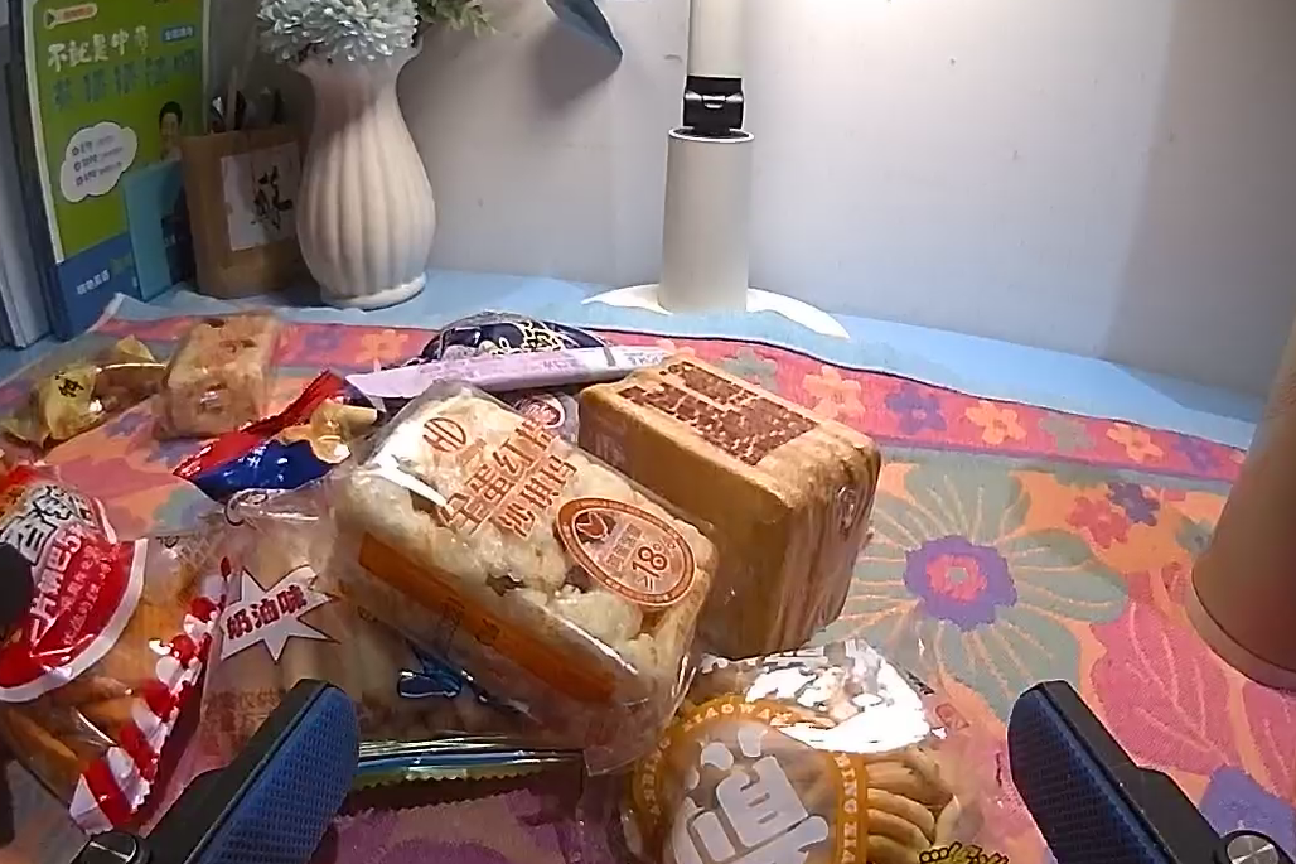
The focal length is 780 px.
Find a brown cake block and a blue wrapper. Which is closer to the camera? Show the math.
Brown cake block: pixel (749, 491), depth ≈ 17.0 cm
Blue wrapper: pixel (270, 459), depth ≈ 21.4 cm
Depths: 17.0 < 21.4
Closer to the camera: brown cake block
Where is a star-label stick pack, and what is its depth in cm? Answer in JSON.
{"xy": [283, 630], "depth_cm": 14.7}
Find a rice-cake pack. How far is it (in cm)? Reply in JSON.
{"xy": [522, 579], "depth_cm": 13.9}
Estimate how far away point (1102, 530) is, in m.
0.269
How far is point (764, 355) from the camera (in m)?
0.342
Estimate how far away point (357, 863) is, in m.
0.150
